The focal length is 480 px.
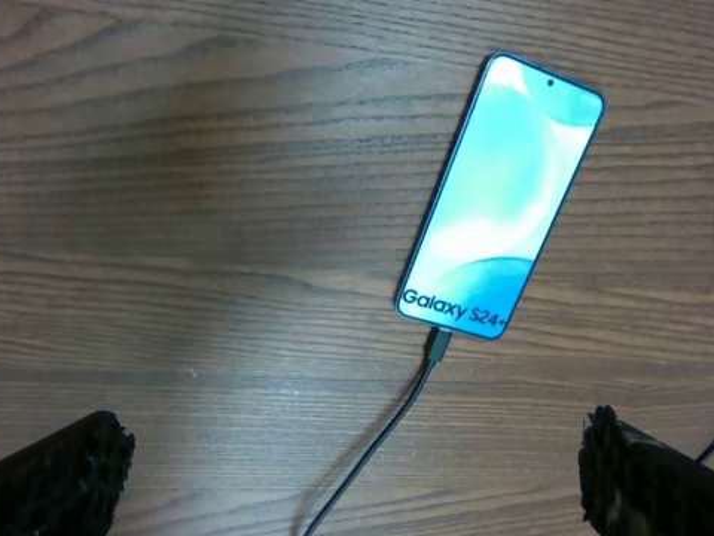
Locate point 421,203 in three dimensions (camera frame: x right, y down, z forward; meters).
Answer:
(0.039, -0.039, 0.289)

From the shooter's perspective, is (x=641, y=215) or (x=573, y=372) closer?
(x=641, y=215)

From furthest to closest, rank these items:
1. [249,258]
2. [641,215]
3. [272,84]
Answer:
1. [641,215]
2. [249,258]
3. [272,84]

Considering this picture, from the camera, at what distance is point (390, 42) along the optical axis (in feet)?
0.849

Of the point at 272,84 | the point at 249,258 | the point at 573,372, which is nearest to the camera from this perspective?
the point at 272,84

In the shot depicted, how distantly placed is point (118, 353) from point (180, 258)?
73 mm

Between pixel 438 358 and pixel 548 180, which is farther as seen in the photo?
pixel 438 358

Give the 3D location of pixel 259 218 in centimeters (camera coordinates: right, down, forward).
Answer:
(-5.6, -2.9, 27.9)

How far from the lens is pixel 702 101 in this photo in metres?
0.292

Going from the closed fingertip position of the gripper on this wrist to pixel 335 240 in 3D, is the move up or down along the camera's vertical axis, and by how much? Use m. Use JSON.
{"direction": "up", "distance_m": 0.050}

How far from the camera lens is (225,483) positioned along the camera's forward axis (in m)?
0.331

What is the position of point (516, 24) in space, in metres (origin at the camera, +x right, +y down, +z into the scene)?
(0.088, -0.134, 0.264)

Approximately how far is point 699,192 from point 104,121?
0.363 m

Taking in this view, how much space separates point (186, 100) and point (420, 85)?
0.126 m

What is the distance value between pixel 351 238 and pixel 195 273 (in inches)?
3.69

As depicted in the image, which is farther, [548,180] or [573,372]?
[573,372]

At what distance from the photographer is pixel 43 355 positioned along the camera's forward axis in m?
0.286

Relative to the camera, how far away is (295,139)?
0.879 ft

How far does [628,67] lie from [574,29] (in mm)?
42

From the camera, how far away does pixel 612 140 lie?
292 mm

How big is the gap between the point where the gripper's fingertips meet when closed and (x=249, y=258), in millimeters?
204

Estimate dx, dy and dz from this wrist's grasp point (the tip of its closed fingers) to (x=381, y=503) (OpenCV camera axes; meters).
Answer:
(0.018, 0.141, 0.260)

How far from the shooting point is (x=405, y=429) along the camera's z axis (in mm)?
337

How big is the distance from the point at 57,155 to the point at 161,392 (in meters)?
0.150

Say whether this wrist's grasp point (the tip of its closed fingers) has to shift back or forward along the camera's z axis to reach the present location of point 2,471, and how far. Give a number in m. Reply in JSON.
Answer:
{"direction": "back", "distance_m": 0.027}

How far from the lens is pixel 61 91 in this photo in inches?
9.65

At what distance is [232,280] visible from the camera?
0.944 ft
